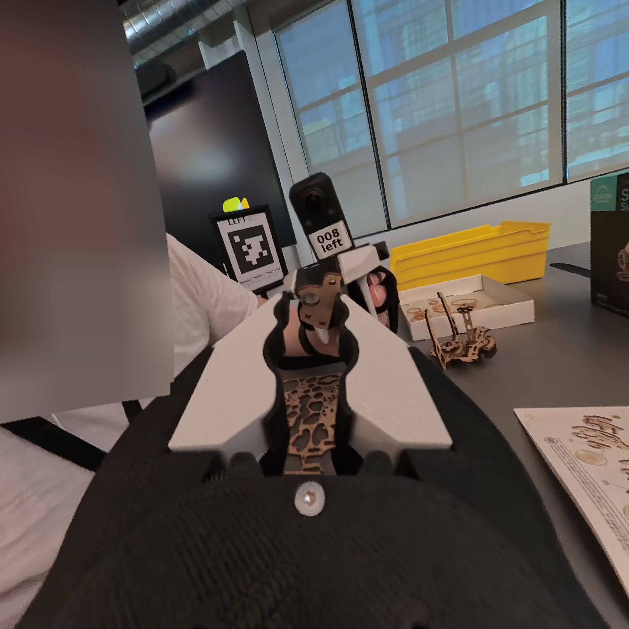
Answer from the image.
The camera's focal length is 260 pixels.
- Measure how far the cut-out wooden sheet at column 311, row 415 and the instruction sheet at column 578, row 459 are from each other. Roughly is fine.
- The segment joining the cut-out wooden sheet at column 311, row 415 and the instruction sheet at column 578, row 459 has a length of 23 centimeters.
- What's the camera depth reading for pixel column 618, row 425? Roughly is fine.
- The depth of pixel column 618, row 425 is 20 centimeters.
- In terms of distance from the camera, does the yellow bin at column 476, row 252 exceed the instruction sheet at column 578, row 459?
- yes
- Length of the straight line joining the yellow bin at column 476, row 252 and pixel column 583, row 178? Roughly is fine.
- The distance from the yellow bin at column 476, row 252 to pixel column 583, row 178 is 292 centimeters.
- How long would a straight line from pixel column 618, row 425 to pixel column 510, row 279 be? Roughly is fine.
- The direct distance between pixel column 618, row 425 and pixel column 510, row 279 works out to 40 centimeters.
